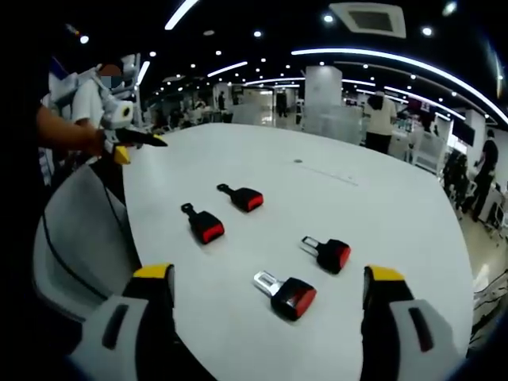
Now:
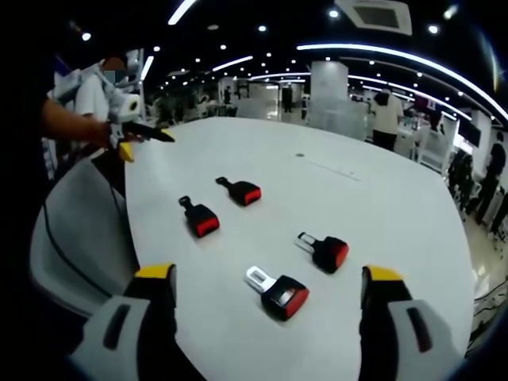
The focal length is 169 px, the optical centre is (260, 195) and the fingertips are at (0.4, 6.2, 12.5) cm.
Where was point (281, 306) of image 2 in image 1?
[292, 306]
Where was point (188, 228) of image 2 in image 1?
[193, 235]
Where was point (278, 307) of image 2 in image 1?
[289, 308]
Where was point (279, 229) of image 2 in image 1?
[282, 234]
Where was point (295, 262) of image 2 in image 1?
[300, 264]
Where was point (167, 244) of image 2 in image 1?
[172, 251]
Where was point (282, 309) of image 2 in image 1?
[293, 310]
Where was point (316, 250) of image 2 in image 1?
[320, 253]
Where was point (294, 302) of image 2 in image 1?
[303, 303]
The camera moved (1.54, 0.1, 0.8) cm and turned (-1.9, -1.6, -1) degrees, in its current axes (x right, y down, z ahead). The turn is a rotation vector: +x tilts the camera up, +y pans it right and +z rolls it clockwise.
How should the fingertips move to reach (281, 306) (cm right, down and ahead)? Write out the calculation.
Match in image 1: (292, 306)
Lens distortion: too large to triangulate
Depth by eye: about 16.2 cm
Right of the camera: about 2.4 cm
Down from the camera: about 12.7 cm
From the fingertips = (right, down, depth) - fingertips = (2.4, 12.7, 16.2) - (0.4, 6.2, 12.5) = (2.0, 6.5, 3.7) cm
Would the fingertips close on that exact spot? no
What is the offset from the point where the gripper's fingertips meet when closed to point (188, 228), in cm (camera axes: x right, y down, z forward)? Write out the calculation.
Match in image 1: (193, 235)
Lens distortion: small
Corrected for the turn = (193, 235) rotated by (1.9, 1.6, 1) degrees = (198, 228)
Disparity in x = 198 - 188 = 10 px
Pixels from centre = 198 - 260 = -62 px
Depth = (focal length * move right - pixels from centre * move ahead) / disparity = (169 * 1.54 - (-62) * 0.8) / 10 = (260.26 - (-49.6)) / 10 = 309.86 / 10 = 31.0 cm
Right of the camera: about -14.3 cm
Down from the camera: about 6.5 cm
From the fingertips = (right, down, depth) - fingertips = (-14.3, 6.5, 31.0) - (0.4, 6.2, 12.5) = (-14.7, 0.3, 18.5) cm
Would the fingertips close on that exact spot? no
